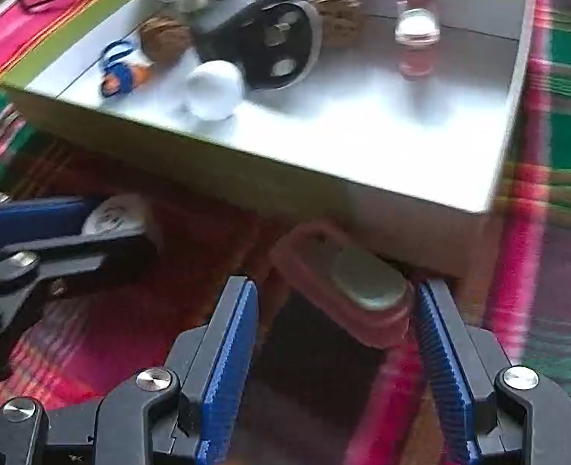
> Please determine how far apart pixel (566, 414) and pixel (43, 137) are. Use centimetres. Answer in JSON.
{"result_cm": 26.0}
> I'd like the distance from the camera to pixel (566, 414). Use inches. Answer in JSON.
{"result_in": 2.6}
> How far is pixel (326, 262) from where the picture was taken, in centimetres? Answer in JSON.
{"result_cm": 13.6}
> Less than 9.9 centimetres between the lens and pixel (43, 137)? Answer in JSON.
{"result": false}
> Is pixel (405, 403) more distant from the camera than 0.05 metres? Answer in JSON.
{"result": true}
